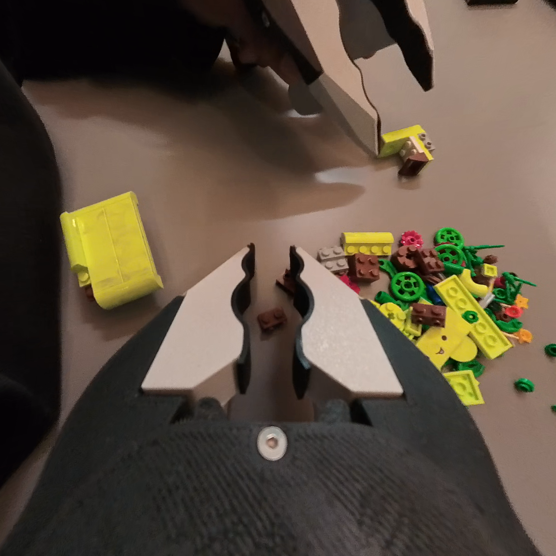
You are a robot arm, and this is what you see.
Please tell me the depth of point column 288, row 331 as seen from the camera. Tell me briefly.
Around 154 millimeters.
Which is the more distant of point column 350, row 277 and point column 501, row 151? Tell me briefly.
Point column 501, row 151 is deeper.
What is the depth value of point column 95, row 281? Tell me briefly.
Somewhere near 132 millimeters.
Let me know the depth of point column 528, row 49. Tell me briefly.
About 244 millimeters.
Please report the distance between the lens and point column 135, row 38. Tell me briefly.
About 187 millimeters from the camera.
In this image, is point column 445, row 201 over 500 millimeters away from the camera?
nope
